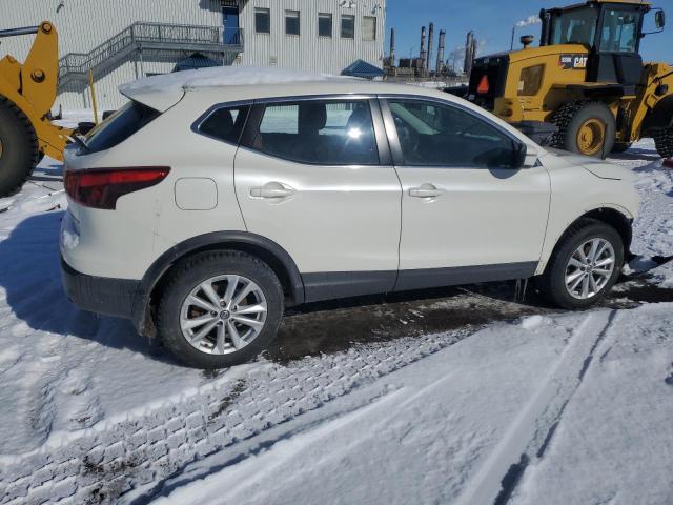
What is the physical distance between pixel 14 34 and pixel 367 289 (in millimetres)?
7181

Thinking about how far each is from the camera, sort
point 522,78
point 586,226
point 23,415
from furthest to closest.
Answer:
point 522,78, point 586,226, point 23,415

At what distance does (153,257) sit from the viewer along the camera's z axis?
116 inches

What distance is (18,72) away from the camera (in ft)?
24.8

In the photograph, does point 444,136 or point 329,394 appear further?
point 444,136

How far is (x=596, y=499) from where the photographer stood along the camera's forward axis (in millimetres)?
2205

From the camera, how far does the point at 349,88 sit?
3.36 meters

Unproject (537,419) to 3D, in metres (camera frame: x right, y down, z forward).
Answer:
(1.05, 0.87, 2.72)

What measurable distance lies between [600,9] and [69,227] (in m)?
10.9

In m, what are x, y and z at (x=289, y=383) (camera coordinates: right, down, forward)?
(-0.28, 0.78, 3.10)

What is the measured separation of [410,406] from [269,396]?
2.62 ft

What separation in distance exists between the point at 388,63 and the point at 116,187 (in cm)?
5380

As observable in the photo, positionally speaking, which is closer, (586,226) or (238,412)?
(238,412)

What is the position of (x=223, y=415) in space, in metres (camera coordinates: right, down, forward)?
(-0.61, 0.87, 2.79)

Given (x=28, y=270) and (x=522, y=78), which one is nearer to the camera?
(x=28, y=270)

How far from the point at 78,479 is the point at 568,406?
8.13 feet

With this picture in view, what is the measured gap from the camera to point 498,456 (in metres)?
2.46

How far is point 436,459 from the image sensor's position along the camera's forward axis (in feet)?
8.01

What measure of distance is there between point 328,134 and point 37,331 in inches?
96.8

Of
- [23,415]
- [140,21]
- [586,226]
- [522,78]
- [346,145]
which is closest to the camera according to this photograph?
[23,415]

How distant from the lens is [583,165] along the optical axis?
3.96 meters

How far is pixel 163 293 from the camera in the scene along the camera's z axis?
305cm

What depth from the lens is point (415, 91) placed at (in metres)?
3.50
